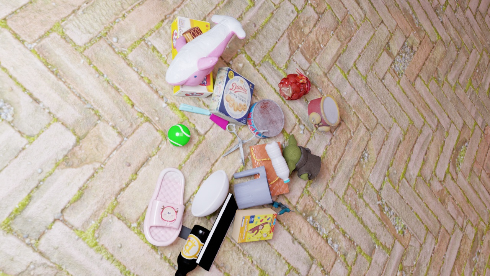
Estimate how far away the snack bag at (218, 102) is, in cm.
114.3
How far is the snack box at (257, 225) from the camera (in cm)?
109.7
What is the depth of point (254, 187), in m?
1.047
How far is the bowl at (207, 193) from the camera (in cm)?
99.9
